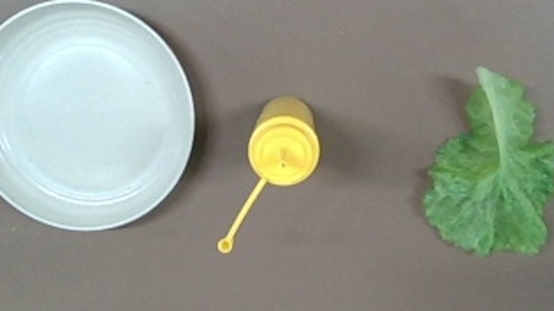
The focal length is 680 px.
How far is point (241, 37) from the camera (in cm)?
58.7
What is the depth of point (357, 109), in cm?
59.5
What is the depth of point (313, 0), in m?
0.58
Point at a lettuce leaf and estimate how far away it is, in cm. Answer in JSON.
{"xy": [495, 183], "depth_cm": 57.9}
